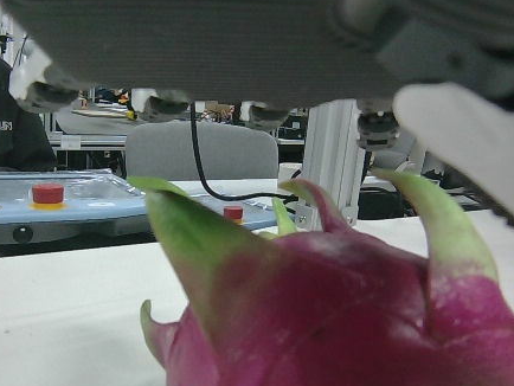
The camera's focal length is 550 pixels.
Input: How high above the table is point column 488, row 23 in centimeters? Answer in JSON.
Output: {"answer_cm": 14.7}
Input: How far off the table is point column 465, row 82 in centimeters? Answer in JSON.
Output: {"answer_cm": 14.0}
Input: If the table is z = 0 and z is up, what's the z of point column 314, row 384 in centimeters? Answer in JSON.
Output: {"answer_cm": 7.3}
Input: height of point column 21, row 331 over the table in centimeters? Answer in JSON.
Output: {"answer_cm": 0.0}
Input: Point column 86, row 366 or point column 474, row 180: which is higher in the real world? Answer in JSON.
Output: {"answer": "point column 474, row 180"}
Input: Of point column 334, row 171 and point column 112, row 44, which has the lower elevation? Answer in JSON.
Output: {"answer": "point column 334, row 171"}
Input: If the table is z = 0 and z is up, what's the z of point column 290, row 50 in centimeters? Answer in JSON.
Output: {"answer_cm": 14.4}
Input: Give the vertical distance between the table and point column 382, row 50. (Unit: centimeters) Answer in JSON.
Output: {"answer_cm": 14.4}
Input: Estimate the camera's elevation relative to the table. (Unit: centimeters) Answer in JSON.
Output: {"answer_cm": 13.6}
